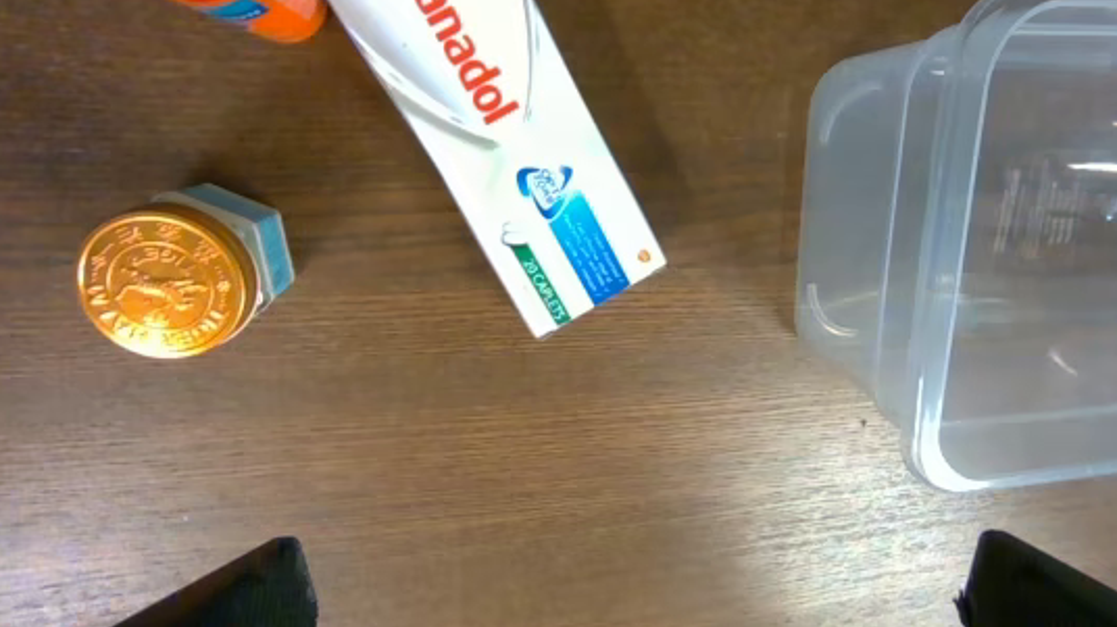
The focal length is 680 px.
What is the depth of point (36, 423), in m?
0.217
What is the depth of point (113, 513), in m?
0.231
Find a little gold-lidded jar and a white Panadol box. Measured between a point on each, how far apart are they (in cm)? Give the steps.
Little gold-lidded jar: pixel (182, 261), depth ≈ 16.8 cm
White Panadol box: pixel (438, 11), depth ≈ 18.8 cm
Gap in the image plane ≈ 9.3 cm
Depth gap = 18.8 − 16.8 = 2.0 cm
Straight-line distance = √(gap in the image plane² + depth gap²) = √(9.3² + 2.0²) = 9.5 cm
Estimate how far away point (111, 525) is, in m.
0.232
